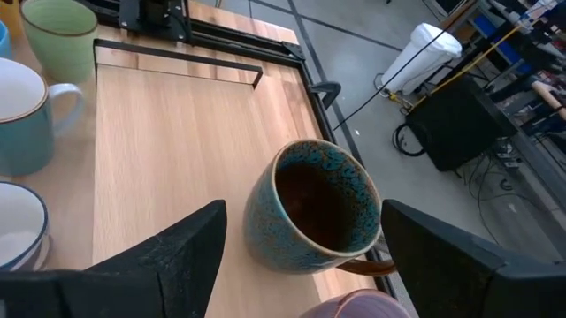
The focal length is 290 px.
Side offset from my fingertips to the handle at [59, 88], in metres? Estimate: 0.277 metres left.
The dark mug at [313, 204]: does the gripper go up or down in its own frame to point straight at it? You'd move down.
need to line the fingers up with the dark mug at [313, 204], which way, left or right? The dark mug at [313, 204]? right.
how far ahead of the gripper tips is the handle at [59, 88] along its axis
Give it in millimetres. About 254 millimetres along the axis.
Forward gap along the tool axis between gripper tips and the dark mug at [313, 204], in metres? 0.160 metres or so.
